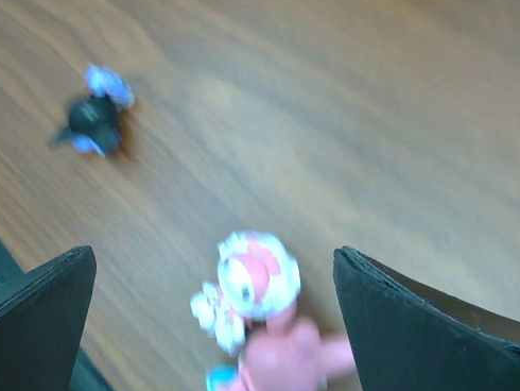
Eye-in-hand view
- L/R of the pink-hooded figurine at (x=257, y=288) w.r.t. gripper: right
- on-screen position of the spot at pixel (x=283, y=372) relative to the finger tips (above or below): below
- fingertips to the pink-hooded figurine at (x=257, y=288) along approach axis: 2.4 cm
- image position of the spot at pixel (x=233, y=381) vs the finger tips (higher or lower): lower
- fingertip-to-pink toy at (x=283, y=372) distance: 9.5 cm
